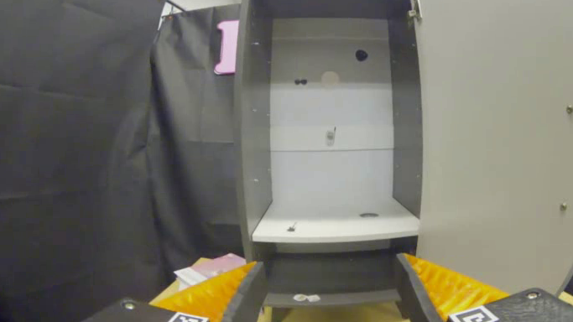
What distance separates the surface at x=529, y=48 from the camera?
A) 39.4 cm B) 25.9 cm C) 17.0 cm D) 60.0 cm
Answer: C)
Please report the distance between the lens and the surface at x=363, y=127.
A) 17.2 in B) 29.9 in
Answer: B)
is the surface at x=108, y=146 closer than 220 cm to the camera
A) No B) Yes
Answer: B)
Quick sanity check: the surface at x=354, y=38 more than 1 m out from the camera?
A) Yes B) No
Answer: B)
